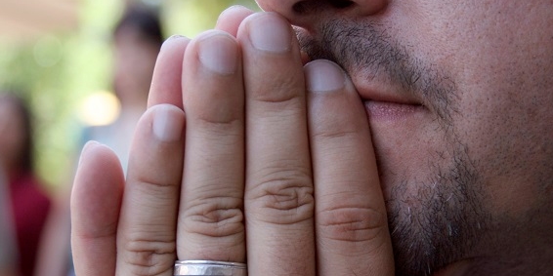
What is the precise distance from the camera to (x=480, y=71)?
1.43 metres

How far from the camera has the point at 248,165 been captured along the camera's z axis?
149 cm

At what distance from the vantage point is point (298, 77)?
1.46 meters

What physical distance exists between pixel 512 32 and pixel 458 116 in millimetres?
193

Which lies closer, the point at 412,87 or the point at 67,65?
the point at 412,87

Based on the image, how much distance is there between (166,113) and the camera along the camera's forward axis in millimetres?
1474

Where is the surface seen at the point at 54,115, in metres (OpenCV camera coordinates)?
(-5.56, -0.56, 18.24)

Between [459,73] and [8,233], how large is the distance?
3.86m

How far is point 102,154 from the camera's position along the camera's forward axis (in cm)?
150

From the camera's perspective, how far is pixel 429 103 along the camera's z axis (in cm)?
145

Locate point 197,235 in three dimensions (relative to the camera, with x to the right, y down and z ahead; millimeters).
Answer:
(-158, 196, 1472)

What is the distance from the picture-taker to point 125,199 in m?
1.51

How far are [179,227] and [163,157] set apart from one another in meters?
0.15

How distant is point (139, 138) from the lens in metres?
1.48

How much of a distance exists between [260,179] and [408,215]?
305mm

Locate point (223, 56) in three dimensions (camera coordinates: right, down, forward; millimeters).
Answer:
(-105, -162, 1440)

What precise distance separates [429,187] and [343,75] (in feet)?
0.94

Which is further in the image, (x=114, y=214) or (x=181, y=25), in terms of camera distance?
(x=181, y=25)

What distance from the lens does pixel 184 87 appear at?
1.49 meters

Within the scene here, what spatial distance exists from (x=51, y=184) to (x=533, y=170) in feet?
48.6
